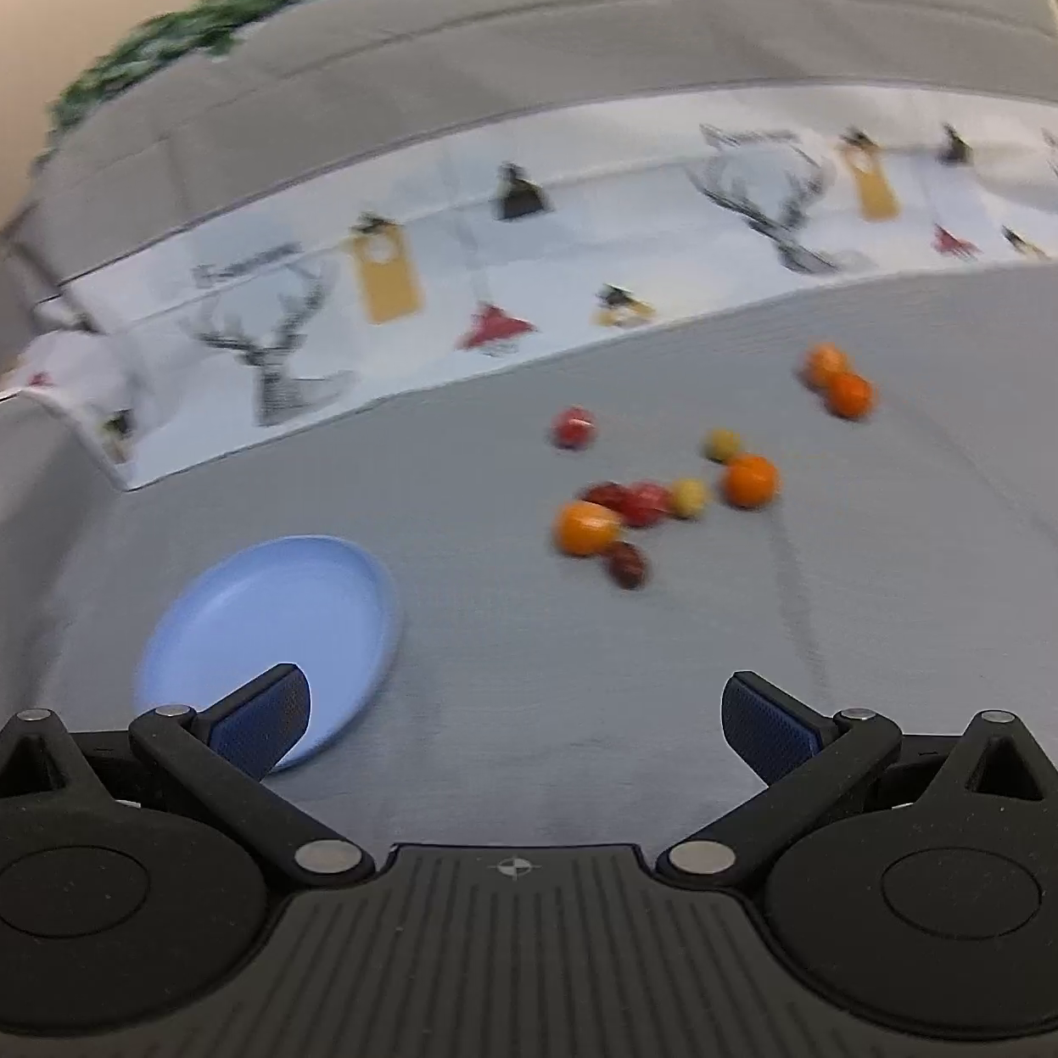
Operator: Which side is the large orange at x=850, y=397 on compared to the blue plate at x=312, y=604 in the image, right or left? Format: JSON
Robot: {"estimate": "right"}
Operator: Down or up: in the picture, where is the large orange at x=850, y=397 compared with the blue plate at x=312, y=604? Format: JSON
Robot: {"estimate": "up"}
Operator: Across the image, toward the large orange at x=850, y=397, which way does the small orange at x=586, y=527 need to go? Left or right? Format: JSON
Robot: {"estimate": "right"}
Operator: Is the small orange at x=586, y=527 skinnier than 0.02 m? Format: JSON
Robot: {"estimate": false}
